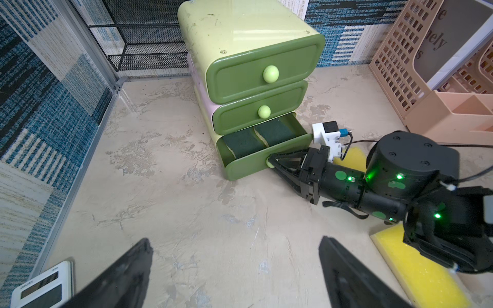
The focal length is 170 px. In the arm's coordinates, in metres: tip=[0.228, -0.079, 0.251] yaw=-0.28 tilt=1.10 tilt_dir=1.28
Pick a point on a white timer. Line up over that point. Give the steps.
White timer: at (43, 288)
Spot straight below the gripper: (237, 273)
Offset right in the picture ≈ -0.304 m
Offset up in the picture ≈ -0.019 m
Picture right, in the arm's axes = (cos(yaw), sin(yaw)) = (cos(-0.28), sin(-0.28)) = (0.961, -0.276)
Picture up, in the arm's axes = (-sin(yaw), cos(yaw)) = (0.276, 0.961)
Move = offset right × picture right + offset up × picture up = -0.304 × (0.961, -0.276) + (-0.019) × (0.276, 0.961) = (-0.297, 0.066) m
Target = tip + move = (0.228, -0.079) + (-0.297, 0.066) = (-0.069, -0.013) m
Distance to move = √((-0.297)² + 0.066²) = 0.304 m
Lined up already (within 0.02 m)? 0.304 ≥ 0.02, so no
